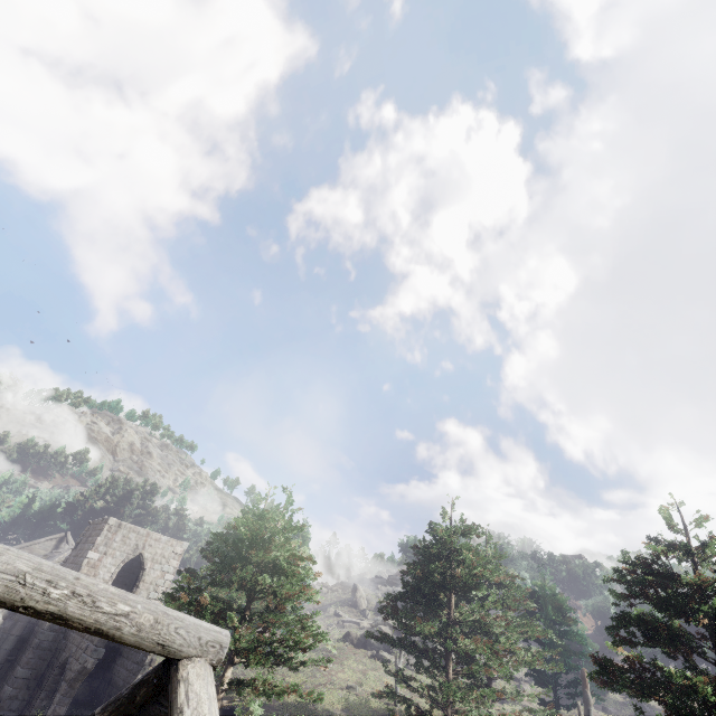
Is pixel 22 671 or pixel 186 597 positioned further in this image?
pixel 22 671

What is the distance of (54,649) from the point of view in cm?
2059

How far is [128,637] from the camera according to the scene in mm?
3992

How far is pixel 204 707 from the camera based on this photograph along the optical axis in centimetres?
381

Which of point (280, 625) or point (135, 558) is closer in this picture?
point (280, 625)

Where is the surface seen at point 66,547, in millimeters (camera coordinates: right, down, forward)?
(-27653, 17993, 33969)

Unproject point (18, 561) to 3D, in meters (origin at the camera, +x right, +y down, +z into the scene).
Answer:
(-3.43, 2.05, 3.62)

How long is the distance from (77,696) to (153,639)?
27084 millimetres

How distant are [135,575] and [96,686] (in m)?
8.13

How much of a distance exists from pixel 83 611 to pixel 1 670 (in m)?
28.8

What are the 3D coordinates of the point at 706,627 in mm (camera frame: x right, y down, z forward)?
(9362, 7228, 9617)

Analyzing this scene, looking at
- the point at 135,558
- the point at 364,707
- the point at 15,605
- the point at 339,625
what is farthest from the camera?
the point at 339,625

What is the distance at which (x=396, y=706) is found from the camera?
26234 mm

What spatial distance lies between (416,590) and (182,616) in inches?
620

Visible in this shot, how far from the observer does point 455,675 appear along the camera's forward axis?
17797mm

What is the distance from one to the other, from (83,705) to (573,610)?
31908 millimetres

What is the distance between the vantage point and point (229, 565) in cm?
1234

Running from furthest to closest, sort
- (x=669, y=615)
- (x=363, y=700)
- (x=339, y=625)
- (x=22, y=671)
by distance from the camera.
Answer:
(x=339, y=625), (x=363, y=700), (x=22, y=671), (x=669, y=615)

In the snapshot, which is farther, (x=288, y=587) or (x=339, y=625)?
(x=339, y=625)

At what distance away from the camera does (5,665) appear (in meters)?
20.8

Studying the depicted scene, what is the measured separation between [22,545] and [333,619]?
1838 inches

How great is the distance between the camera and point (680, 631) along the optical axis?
1044 centimetres

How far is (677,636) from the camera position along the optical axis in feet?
33.3
